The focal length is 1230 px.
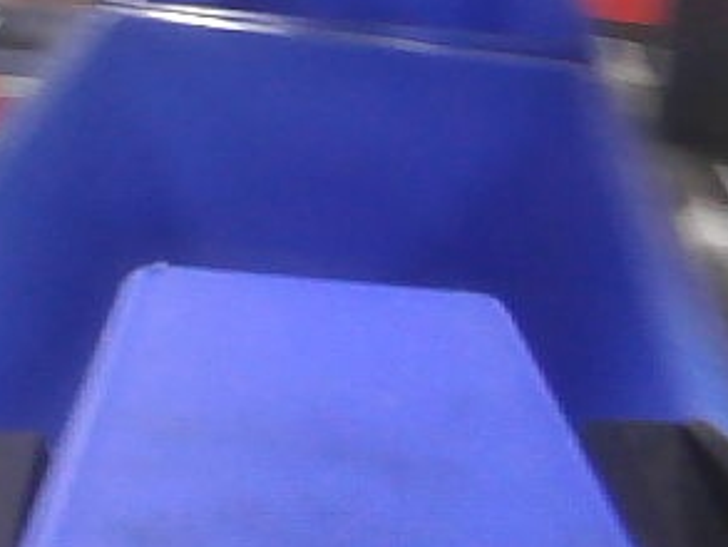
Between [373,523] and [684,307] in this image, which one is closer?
[373,523]

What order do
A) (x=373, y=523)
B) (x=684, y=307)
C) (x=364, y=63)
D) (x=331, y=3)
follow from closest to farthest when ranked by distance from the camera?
(x=373, y=523) → (x=684, y=307) → (x=364, y=63) → (x=331, y=3)

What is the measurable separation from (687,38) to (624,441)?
3.432ft

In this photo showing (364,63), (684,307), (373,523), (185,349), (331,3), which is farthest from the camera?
(331,3)

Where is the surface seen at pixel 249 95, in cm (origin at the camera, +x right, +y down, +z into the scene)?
(-7.9, -12.2, 83.4)

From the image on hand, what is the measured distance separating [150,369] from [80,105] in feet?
2.203

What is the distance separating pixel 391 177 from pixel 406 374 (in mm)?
747

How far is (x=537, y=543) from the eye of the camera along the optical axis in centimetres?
8.8

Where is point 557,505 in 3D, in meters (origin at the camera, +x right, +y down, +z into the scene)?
(0.014, 0.017, 0.093)

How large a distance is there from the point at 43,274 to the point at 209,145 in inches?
7.60

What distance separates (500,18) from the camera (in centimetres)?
125.0

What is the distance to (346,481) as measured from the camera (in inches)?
3.69

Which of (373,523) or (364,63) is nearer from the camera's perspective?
(373,523)

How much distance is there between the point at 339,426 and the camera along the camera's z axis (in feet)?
0.332

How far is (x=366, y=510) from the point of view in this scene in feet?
0.296

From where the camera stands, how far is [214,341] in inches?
4.46

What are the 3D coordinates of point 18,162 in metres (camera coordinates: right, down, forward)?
(-0.181, -0.058, 0.636)

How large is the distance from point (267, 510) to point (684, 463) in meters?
0.043

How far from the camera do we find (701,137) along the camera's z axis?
113.2 centimetres

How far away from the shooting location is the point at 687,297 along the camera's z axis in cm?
56.8

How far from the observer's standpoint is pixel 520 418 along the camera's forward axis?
107mm

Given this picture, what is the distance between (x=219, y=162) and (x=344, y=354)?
75.2cm

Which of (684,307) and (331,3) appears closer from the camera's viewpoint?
(684,307)
